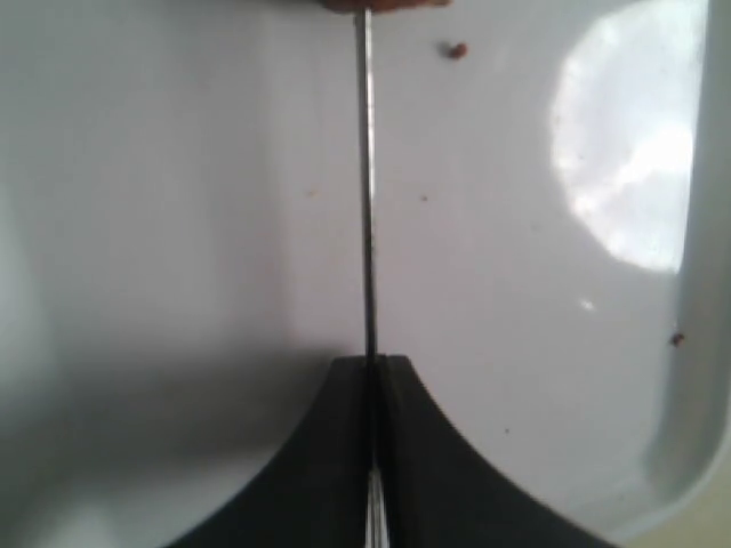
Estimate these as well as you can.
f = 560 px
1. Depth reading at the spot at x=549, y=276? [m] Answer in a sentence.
The distance from the camera to the spot at x=549, y=276 comes out to 0.143 metres.
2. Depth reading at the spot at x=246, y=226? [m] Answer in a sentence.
The distance from the camera to the spot at x=246, y=226 comes out to 0.108 metres.
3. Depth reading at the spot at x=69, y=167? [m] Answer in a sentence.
The distance from the camera to the spot at x=69, y=167 comes out to 0.093 metres.
